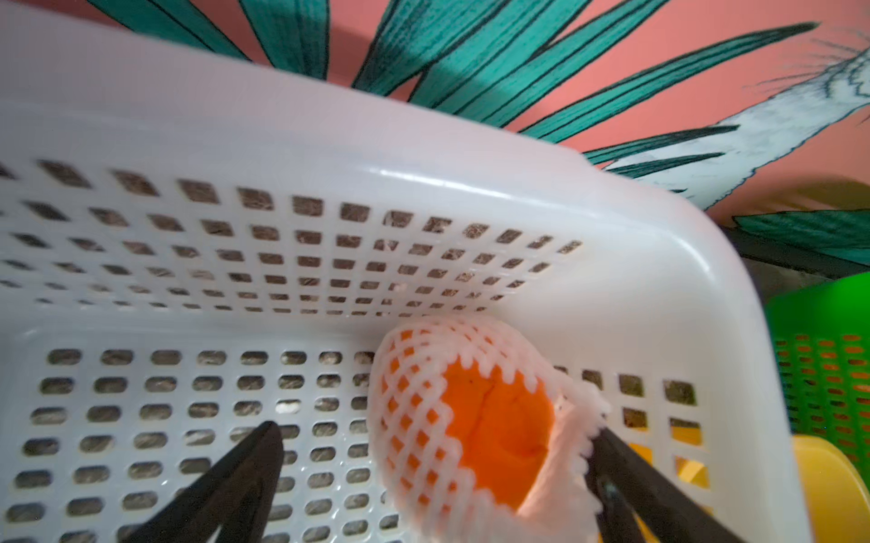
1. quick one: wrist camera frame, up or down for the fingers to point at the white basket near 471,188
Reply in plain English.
Direction: up.
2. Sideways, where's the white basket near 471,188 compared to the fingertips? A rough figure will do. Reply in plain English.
0.01 meters right to line up with the white basket near 471,188.
